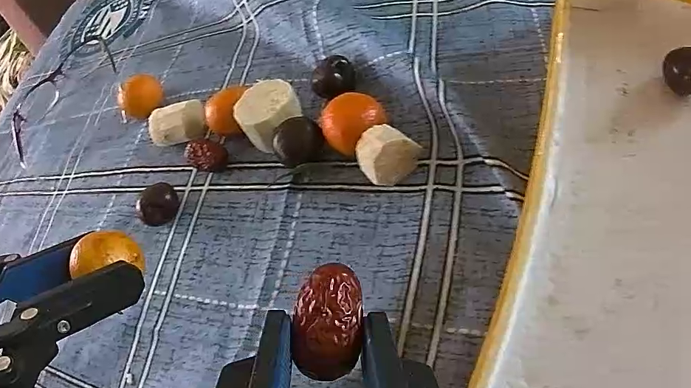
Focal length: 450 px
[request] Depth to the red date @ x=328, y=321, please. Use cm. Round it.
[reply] 11
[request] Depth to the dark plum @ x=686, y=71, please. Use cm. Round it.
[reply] 17
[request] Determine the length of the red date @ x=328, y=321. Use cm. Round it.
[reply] 3
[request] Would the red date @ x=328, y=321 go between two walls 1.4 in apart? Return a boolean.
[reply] true
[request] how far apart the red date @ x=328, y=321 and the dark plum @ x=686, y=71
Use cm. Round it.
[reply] 22
